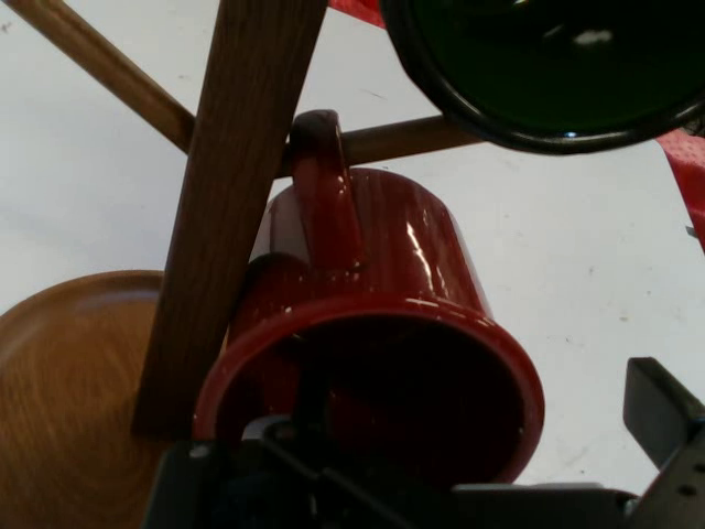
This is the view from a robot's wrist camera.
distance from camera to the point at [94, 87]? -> 44.8 cm
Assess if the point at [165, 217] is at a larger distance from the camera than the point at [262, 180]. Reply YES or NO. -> YES
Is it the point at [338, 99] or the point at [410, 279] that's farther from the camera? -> The point at [338, 99]
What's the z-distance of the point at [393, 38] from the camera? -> 12.8 cm
